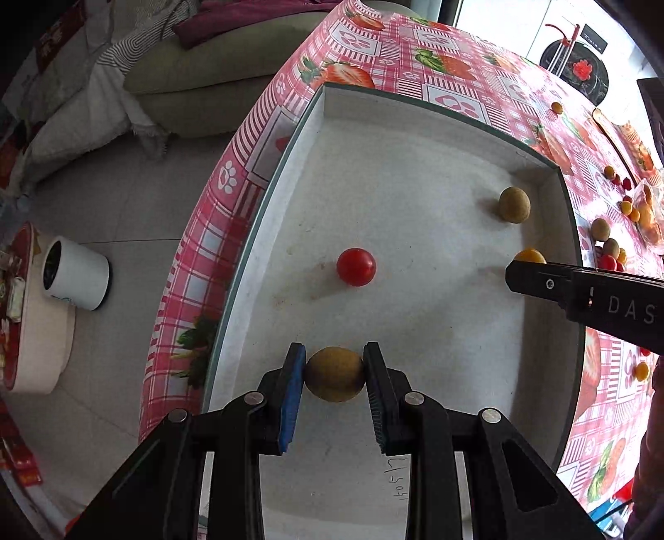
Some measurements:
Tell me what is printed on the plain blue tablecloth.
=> The tablecloth is not plain blue; it is pink and white checked, with strawberries printed on it.
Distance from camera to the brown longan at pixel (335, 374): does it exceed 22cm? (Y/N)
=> N
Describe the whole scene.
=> A black two-fingered gripper is holding a round brown fruit over a shallow white tray, which also has a red cherry tomato and other small round items in it. The tray sits on a pink and white checked tablecloth with a strawberry print, and more small round fruits are scattered to its right. A sofa with cushions and a tiled floor are visible in the background.
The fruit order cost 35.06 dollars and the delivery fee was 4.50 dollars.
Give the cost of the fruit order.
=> 35.06 dollars
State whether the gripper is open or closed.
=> The gripper is closed around a round brown fruit.
